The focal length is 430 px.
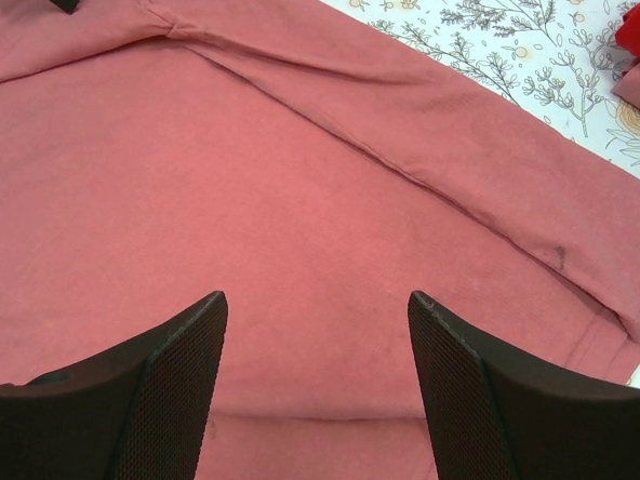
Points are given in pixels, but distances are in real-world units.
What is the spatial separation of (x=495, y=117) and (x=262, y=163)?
16.7cm

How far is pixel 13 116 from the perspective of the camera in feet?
1.09

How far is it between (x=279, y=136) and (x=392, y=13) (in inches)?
5.43

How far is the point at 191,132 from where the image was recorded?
0.32m

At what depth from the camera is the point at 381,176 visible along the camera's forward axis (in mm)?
297

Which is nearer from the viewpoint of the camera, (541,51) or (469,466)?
(469,466)

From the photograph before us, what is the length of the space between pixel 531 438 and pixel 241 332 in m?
0.23

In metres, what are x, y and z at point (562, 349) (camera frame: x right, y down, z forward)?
(0.149, 0.067, 0.257)

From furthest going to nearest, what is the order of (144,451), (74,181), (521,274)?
1. (74,181)
2. (521,274)
3. (144,451)

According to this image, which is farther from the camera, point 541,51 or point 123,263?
point 541,51

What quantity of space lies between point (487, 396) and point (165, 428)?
0.07m

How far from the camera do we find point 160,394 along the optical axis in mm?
89

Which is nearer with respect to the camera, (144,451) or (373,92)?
(144,451)

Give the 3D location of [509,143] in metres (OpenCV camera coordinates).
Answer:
(0.130, -0.066, 0.289)

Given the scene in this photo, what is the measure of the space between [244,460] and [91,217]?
19.8cm

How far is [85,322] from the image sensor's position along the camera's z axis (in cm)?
28.3

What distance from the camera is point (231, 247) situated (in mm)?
291

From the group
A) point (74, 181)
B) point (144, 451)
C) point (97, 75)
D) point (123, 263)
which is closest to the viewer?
point (144, 451)

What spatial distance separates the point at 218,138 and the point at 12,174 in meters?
0.16

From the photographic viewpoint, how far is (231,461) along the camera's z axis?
25.3cm

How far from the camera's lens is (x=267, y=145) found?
12.20 inches

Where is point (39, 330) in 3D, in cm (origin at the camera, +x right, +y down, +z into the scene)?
(-19.0, 6.1, 28.4)

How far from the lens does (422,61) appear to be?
31.3 cm
